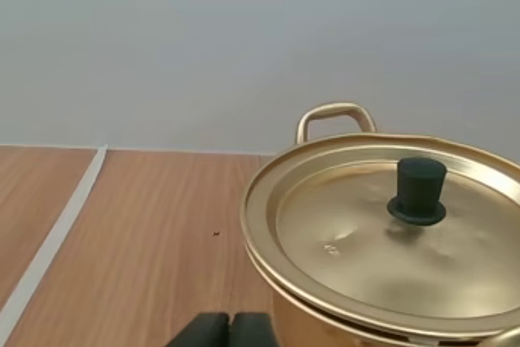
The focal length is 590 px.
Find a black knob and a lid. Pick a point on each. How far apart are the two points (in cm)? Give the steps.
Black knob: at (422, 176), depth ≈ 27.2 cm
Lid: at (353, 221), depth ≈ 28.3 cm
Offset in the image plane ≈ 3.7 cm
Depth offset = 28.3 - 27.2 = 1.1 cm
Distance = √(offset in the image plane² + depth offset²) = √(3.7² + 1.1²) = 3.9 cm
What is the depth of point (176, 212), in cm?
42.0
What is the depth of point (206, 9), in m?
0.44
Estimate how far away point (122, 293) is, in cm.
34.5
